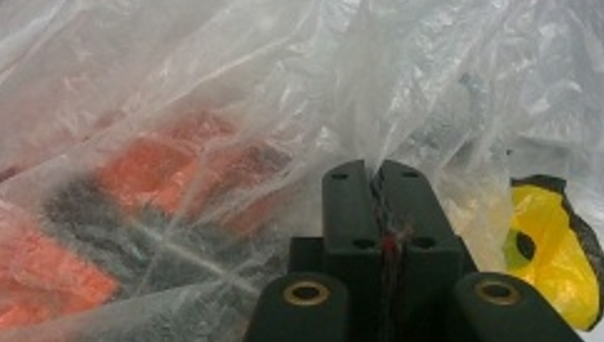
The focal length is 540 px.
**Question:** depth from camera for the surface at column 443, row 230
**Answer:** 8.5 centimetres

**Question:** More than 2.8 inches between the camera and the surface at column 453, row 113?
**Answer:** Yep

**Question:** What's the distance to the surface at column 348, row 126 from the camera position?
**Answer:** 15.3 centimetres

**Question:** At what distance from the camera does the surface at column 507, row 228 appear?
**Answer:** 14.4 centimetres

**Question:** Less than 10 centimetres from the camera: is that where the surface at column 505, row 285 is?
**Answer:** Yep

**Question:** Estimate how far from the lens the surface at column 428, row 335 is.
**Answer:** 8.1 centimetres

